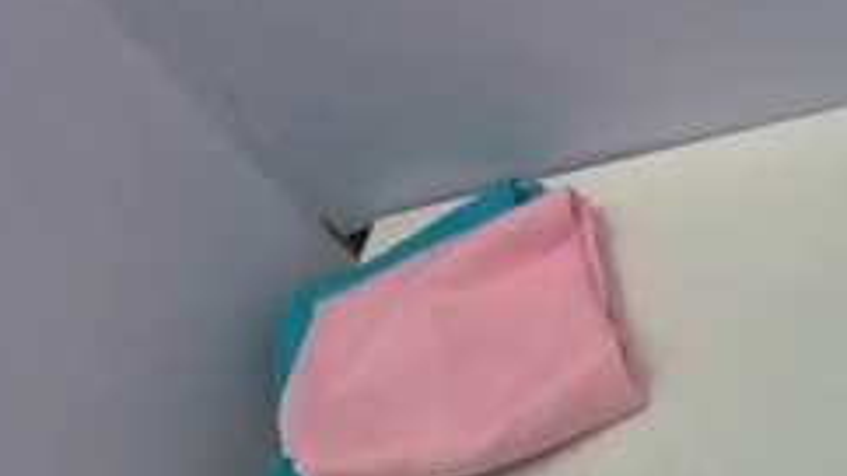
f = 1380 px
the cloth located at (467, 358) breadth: 25 centimetres
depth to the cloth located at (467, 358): 91 centimetres
